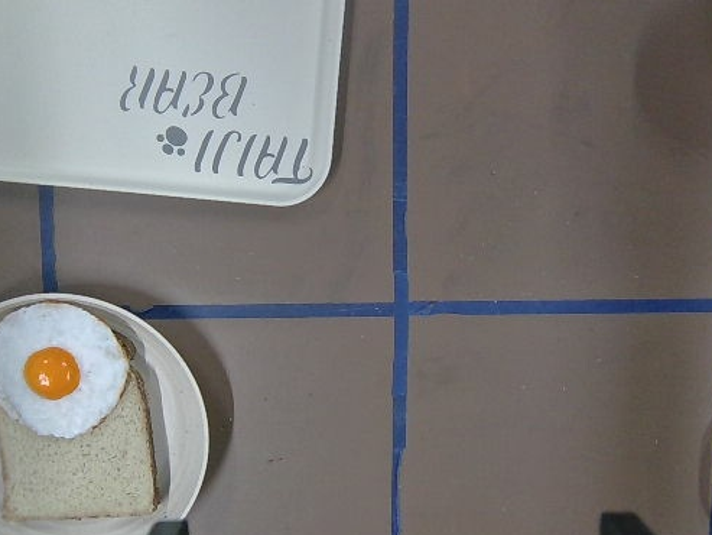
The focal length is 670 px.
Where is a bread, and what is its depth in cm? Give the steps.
Location: (96, 473)
Edge pixels: (0, 455), (152, 439)
Apparent size = √((152 - 0)² + (455 - 439)²) = 153 px
True size ≈ 10.6 cm
Depth = focal length · true size / apparent size = 670 · 10.6 / 153 = 46.4 cm
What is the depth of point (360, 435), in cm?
48.5
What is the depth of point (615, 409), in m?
0.487
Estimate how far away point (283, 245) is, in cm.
46.9
